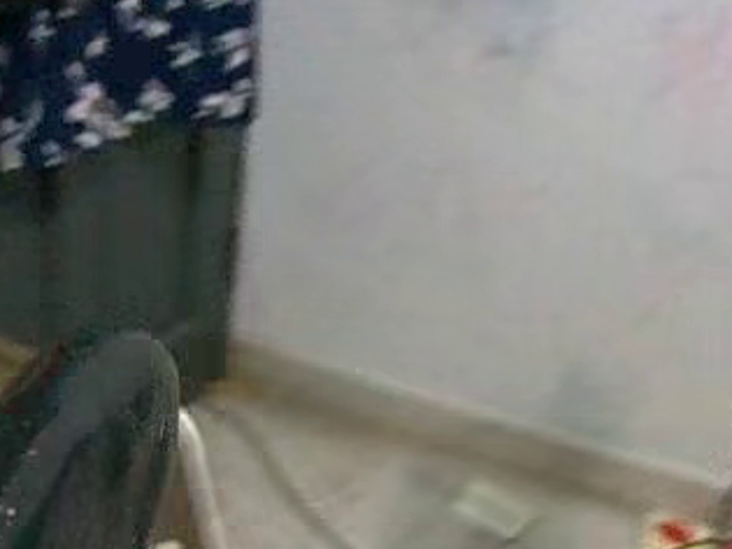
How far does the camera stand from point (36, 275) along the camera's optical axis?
0.972 metres

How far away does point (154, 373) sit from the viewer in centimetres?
9.3

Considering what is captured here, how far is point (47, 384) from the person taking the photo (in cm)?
7.9

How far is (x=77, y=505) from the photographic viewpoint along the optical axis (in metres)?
0.071

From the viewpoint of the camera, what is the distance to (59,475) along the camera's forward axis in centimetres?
6.8

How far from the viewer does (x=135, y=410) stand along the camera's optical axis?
0.086 m

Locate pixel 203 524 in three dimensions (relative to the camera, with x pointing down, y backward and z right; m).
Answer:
(0.076, -0.285, -0.050)

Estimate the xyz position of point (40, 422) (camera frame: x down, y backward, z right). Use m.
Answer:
(0.011, -0.073, -0.025)

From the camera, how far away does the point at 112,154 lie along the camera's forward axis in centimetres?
105.8

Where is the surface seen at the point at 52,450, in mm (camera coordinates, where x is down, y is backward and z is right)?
(13, -70, -23)

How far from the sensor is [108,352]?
0.087 metres

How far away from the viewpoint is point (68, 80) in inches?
33.88
